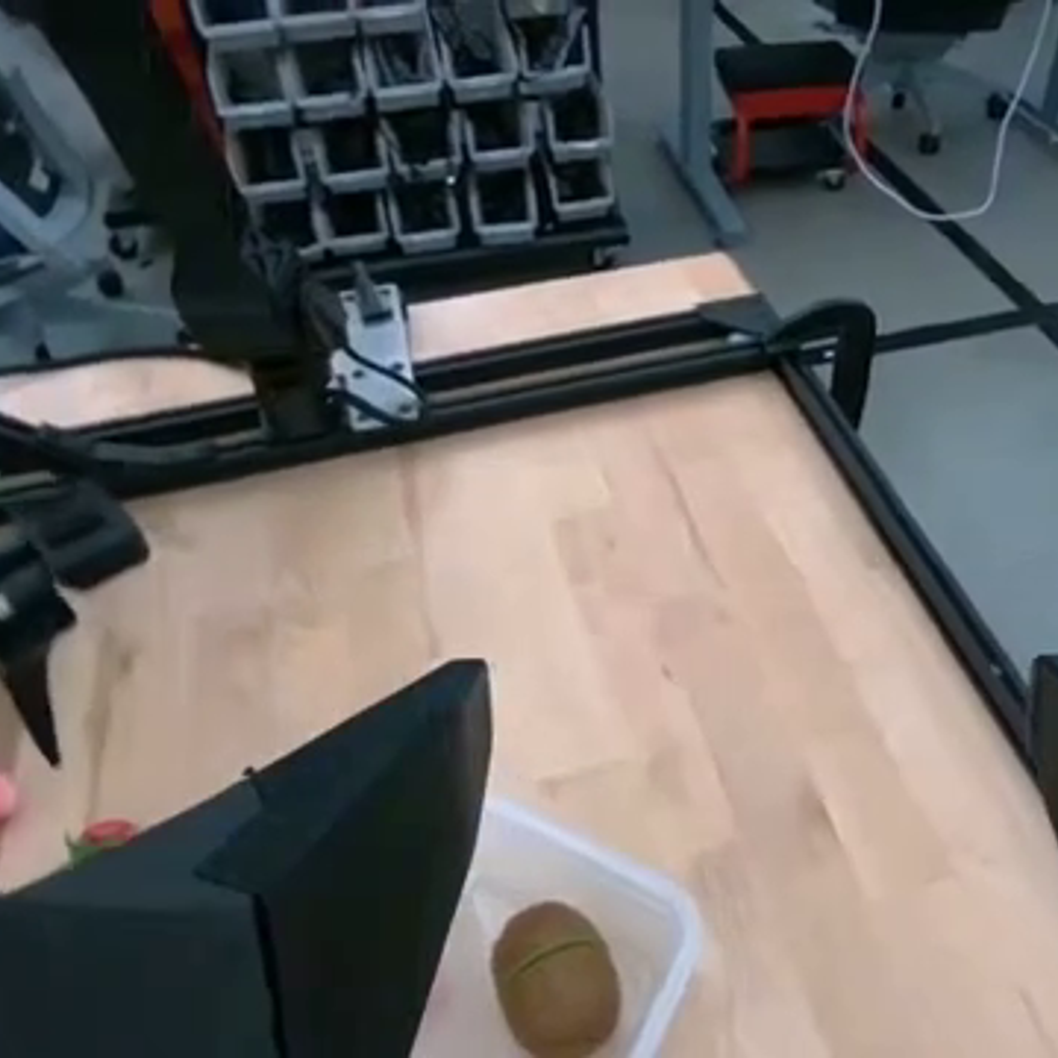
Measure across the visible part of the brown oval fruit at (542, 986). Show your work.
Actual size: about 5.1 cm
Edge pixels: (502, 1000), (613, 963)
Apparent size = sqrt((613 - 502)^2 + (1000 - 963)^2) = 117 px
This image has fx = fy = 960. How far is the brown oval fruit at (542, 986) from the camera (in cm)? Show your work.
Distance = focal length * actual size / apparent size = 960 * 5.1 / 117 = 41.8 cm
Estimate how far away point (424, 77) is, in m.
2.059
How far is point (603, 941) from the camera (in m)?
0.443
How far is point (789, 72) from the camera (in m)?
2.572
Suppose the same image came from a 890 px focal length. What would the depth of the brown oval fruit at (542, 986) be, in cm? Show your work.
Distance = focal length * actual size / apparent size = 890 * 5.1 / 117 = 38.8 cm
